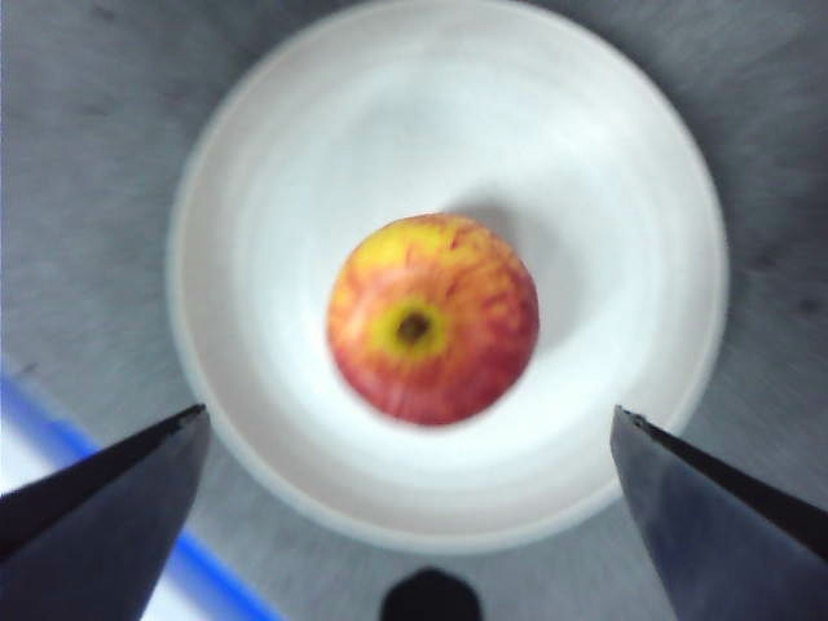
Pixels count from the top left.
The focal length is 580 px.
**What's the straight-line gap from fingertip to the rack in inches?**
The camera can't see the rack from here.

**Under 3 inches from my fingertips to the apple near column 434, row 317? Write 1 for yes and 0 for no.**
1

